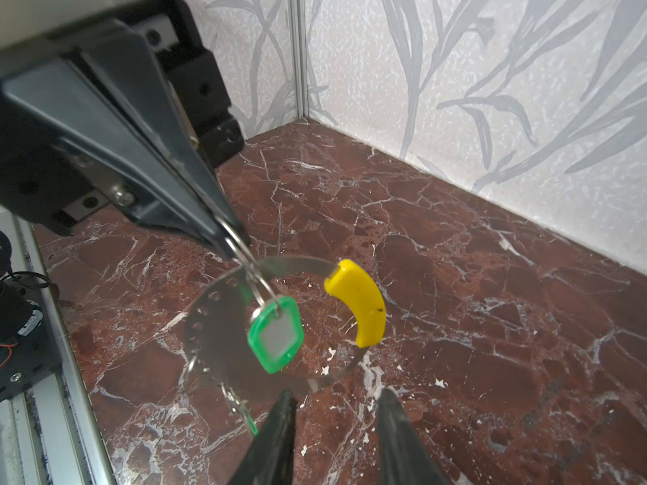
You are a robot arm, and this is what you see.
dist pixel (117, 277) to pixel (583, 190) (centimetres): 82.1
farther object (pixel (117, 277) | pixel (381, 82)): pixel (381, 82)
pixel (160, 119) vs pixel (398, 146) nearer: pixel (160, 119)
